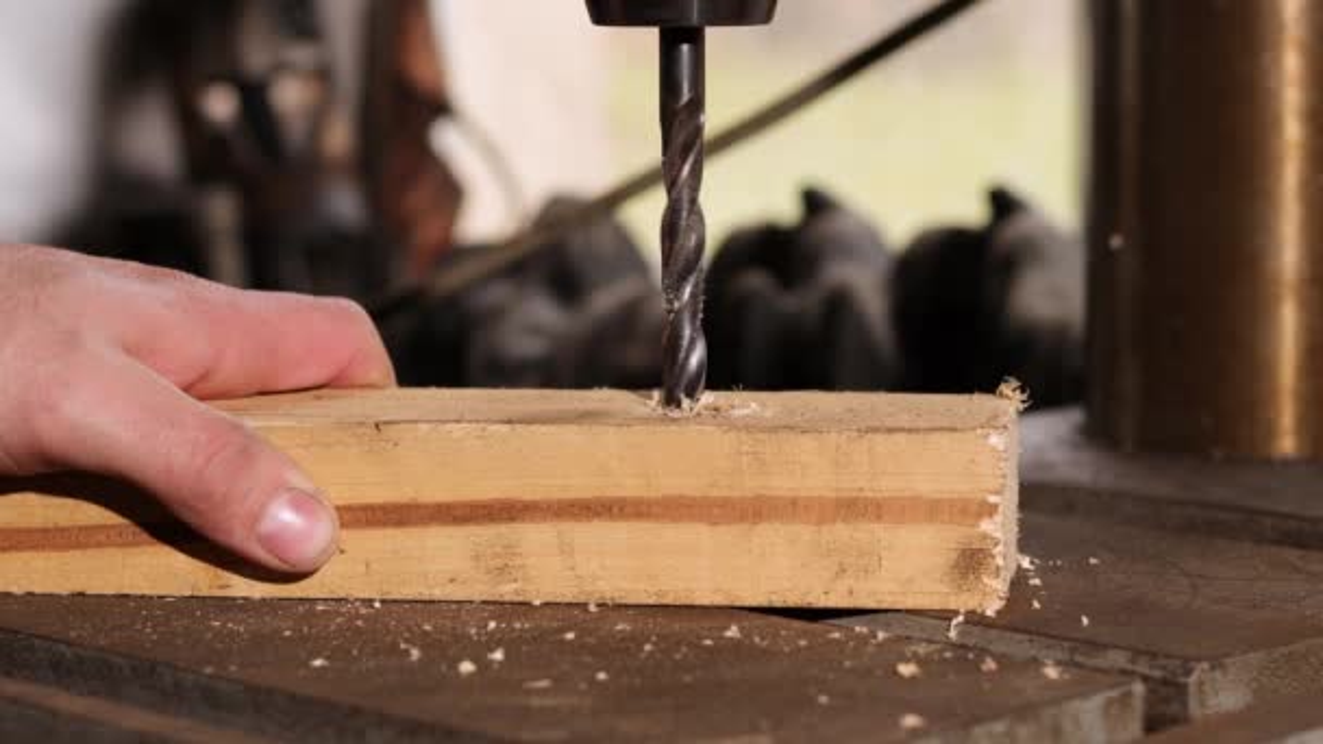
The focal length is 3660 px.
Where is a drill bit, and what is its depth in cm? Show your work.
Pixel: (684, 216)
Endpoints: (684, 29), (684, 407)
Span in the image = 407 - 29 = 378 px
Actual span ≈ 9.3 cm
Distance = focal length * actual span / span in the image = 3660 * 9.3 / 378 = 90.0 cm
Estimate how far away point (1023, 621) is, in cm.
86.1
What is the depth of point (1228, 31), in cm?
114.0
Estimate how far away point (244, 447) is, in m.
0.867
